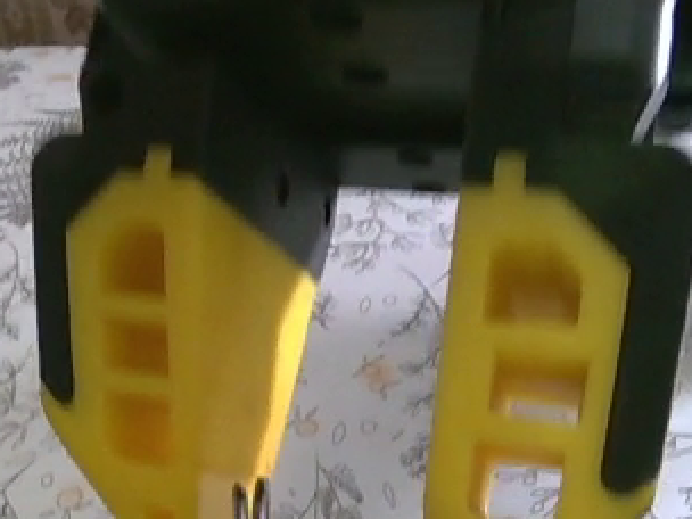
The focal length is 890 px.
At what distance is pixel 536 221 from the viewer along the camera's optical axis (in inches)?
4.06

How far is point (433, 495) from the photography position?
10.8 cm

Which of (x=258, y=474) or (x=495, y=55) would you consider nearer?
(x=495, y=55)

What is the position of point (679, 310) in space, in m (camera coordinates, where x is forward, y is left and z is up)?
(0.100, -0.036, -0.006)

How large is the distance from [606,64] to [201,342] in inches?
2.35

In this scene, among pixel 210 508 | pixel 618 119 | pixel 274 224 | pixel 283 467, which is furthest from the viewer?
pixel 283 467

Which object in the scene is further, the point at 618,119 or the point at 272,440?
the point at 272,440

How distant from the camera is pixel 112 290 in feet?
0.397

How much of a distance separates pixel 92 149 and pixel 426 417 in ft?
0.763

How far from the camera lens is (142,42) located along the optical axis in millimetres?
123

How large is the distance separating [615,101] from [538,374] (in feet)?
0.104

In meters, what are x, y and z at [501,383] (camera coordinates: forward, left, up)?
(0.107, -0.018, -0.015)

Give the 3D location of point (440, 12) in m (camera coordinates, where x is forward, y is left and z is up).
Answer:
(0.110, -0.011, 0.030)

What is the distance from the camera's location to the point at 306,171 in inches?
6.22

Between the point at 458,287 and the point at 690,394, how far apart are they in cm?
26.1

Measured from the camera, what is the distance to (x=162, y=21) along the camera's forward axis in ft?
0.391

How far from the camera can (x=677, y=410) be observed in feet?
1.083

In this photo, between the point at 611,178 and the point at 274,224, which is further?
the point at 274,224

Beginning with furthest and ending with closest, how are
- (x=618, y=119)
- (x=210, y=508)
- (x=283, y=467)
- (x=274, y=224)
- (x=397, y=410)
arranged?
1. (x=397, y=410)
2. (x=283, y=467)
3. (x=274, y=224)
4. (x=210, y=508)
5. (x=618, y=119)

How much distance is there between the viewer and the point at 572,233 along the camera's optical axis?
0.102 meters

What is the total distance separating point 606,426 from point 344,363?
258 mm

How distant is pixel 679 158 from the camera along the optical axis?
100 mm
